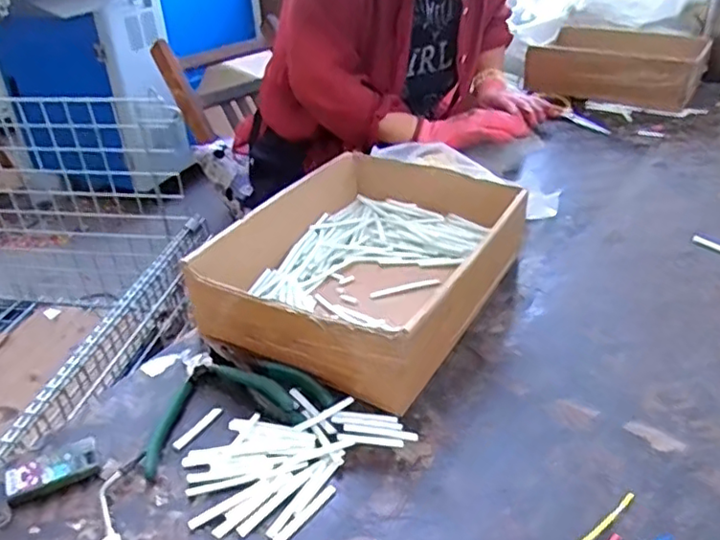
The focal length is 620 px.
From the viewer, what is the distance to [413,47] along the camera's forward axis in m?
1.011

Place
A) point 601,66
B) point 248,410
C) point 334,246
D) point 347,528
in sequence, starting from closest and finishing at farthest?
point 347,528 → point 248,410 → point 334,246 → point 601,66

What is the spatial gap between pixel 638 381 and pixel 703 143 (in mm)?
632

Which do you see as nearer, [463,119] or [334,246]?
[334,246]

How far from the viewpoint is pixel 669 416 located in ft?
1.713

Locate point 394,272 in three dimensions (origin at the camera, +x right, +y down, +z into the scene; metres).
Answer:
(0.041, 0.003, 0.721)

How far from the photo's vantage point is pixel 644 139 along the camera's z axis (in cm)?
104.1

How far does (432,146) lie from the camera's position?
813mm

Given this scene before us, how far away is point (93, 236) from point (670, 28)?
1.407 metres

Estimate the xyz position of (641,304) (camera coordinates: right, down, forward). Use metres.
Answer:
(0.296, 0.037, 0.654)

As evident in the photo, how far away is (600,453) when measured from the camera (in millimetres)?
492

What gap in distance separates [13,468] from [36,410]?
0.404 meters

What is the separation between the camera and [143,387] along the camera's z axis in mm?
581

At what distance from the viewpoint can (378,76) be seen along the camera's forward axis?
3.278ft

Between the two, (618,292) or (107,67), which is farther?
(107,67)

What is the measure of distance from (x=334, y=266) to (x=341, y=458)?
0.905 ft

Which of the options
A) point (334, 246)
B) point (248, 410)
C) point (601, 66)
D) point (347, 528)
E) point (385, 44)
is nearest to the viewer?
point (347, 528)

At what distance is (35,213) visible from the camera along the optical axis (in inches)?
58.79

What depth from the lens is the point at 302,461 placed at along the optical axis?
0.487 meters

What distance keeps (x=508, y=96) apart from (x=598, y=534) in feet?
2.700

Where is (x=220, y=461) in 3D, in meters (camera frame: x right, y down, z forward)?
(-0.109, 0.150, 0.488)

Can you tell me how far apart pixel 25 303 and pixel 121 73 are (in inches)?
30.71

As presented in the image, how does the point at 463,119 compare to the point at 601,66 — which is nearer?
the point at 463,119
